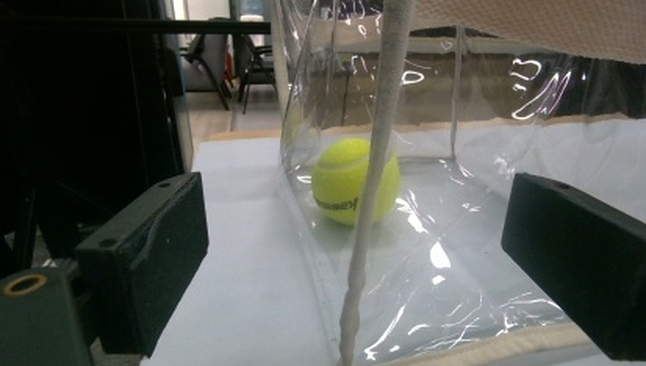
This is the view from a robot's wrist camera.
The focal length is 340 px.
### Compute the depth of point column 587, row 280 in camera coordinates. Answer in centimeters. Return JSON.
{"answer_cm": 6.9}

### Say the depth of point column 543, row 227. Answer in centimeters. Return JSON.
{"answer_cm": 7.9}

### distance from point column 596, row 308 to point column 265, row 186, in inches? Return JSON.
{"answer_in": 11.2}

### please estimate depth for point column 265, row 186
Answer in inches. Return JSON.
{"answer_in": 13.0}

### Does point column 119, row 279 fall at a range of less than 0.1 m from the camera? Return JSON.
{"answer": true}

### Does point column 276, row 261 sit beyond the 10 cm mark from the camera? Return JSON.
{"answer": true}

